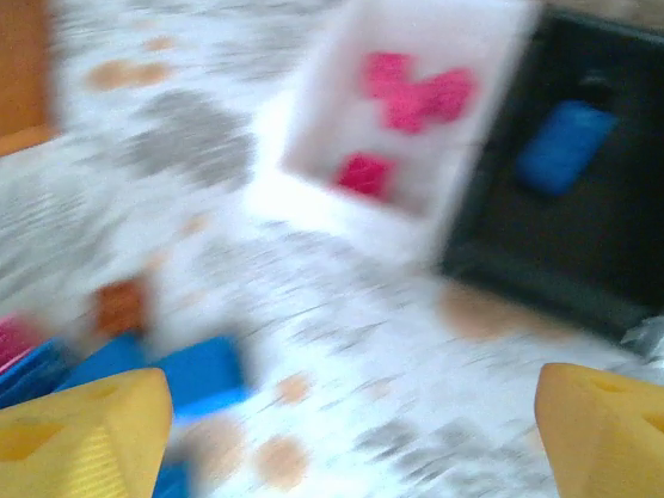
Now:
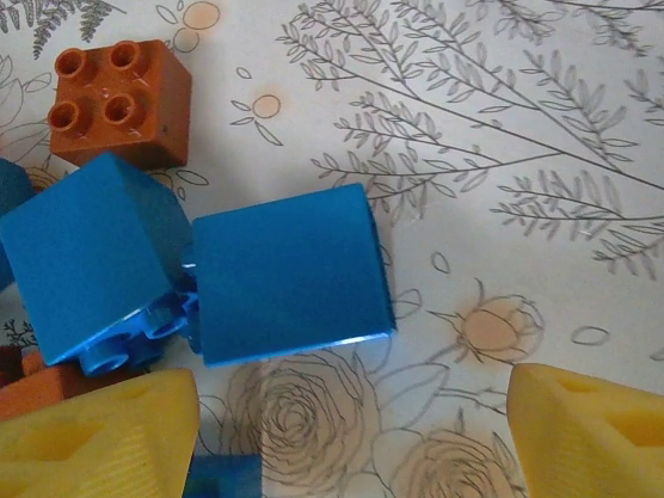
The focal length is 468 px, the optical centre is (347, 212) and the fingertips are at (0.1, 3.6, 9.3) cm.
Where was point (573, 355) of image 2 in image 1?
[330, 392]
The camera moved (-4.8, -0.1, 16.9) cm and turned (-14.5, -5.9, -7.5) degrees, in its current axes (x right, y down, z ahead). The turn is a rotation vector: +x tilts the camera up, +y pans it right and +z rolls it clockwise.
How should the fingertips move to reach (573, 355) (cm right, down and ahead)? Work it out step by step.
Same point in image 1: (330, 392)
Lens distortion: small
With the camera's turn undone = (330, 392) rotated by (14.5, 5.9, 7.5) degrees = (363, 265)
Parallax in x = 363 - 573 = -210 px
Pixels from centre = 363 - 347 = 16 px
Depth = (focal length * move right - pixels from centre * move ahead) / parallax = (468 * (-4.8) - 16 * 16.9) / (-210) = (-2246.4 - 270.4) / (-210) = -2516.8 / (-210) = 12.0 cm
Right of the camera = (x - centre x) * depth / focal length = (573 - 347) * 12.0 / 468 = 5.8 cm
Down from the camera = (y - centre y) * depth / focal length = (355 - 212) * 12.0 / 468 = 3.7 cm
Offset = (right, down, depth) - fingertips = (5.8, 3.7, 12.0) - (0.1, 3.6, 9.3) = (5.7, 0.1, 2.7) cm
Would the fingertips close on that exact spot? no
